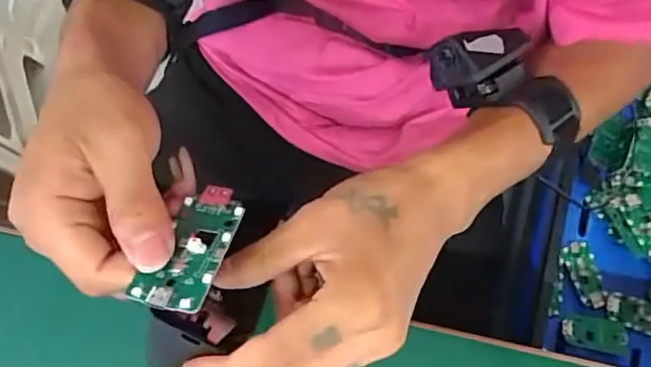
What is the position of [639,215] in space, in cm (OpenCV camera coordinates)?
(31.3, 3.2, 55.7)

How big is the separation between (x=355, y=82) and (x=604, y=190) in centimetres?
30.1

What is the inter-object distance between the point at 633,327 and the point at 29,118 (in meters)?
0.998

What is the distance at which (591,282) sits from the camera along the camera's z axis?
547mm

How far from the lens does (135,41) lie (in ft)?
1.061

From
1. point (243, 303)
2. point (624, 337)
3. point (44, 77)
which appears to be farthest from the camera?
point (44, 77)

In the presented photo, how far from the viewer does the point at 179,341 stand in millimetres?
227

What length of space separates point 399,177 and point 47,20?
1.168m

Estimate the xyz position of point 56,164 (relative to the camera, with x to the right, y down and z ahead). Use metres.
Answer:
(-0.112, -0.008, 0.234)

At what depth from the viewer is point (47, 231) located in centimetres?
22.5

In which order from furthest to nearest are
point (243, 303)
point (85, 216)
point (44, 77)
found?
point (44, 77) > point (243, 303) > point (85, 216)

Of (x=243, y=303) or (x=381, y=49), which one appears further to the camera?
(x=381, y=49)

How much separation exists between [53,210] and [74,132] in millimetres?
36

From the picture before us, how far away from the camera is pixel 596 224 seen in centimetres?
56.4

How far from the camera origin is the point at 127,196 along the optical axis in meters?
0.235

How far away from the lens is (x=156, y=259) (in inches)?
9.02

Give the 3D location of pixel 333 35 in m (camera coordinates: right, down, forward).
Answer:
(0.006, -0.118, 0.447)

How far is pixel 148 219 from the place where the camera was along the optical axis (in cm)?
23.5

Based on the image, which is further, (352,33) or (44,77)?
(44,77)

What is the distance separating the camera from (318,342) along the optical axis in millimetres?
219

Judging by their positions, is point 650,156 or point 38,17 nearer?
point 650,156

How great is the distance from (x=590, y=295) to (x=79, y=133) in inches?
19.33

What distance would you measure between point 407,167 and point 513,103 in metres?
0.091
